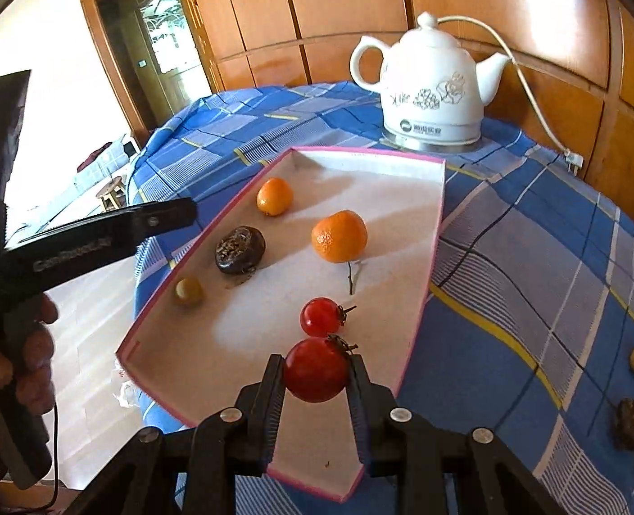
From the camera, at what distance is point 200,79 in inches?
126.11

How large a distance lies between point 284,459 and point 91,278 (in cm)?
167.6

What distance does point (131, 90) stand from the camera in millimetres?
2640

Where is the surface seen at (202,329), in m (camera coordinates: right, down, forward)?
(-0.088, 0.054, 0.194)

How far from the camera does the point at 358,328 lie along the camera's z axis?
0.174 metres

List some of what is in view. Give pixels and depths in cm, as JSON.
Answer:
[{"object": "dark brown fruit", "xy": [240, 249], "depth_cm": 21.5}, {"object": "small yellow-green fruit", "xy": [189, 291], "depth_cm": 19.9}, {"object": "red tomato", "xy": [321, 317], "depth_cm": 16.0}]

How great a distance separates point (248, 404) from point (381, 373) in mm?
96

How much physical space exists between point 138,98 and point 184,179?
3.973 meters

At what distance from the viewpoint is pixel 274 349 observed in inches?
6.84

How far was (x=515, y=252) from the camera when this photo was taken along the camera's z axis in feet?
0.635

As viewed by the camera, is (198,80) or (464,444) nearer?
(464,444)

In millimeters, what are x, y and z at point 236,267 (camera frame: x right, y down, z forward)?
(-64, 7, 215)

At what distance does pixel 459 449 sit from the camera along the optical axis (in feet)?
0.185

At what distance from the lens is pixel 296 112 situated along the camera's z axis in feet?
1.739

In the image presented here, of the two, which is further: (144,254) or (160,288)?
(144,254)

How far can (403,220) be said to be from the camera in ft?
0.779

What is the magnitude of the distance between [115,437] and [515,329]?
1104 millimetres

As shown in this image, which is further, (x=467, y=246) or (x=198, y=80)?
(x=198, y=80)
